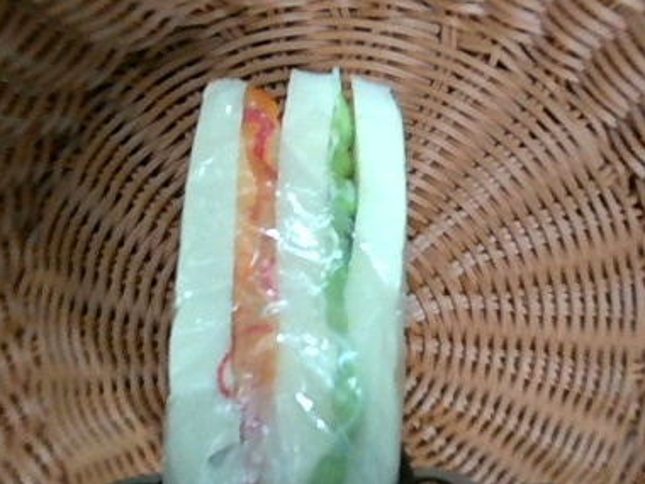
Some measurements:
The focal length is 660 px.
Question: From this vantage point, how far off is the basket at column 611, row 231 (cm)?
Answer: 21.5 centimeters

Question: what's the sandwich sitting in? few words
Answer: a brown woven basket

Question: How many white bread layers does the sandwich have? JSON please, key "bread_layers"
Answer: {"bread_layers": 3}

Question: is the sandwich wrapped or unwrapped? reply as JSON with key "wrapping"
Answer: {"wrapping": "wrapped"}

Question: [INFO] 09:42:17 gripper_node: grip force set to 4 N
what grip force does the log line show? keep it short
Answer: 4 N

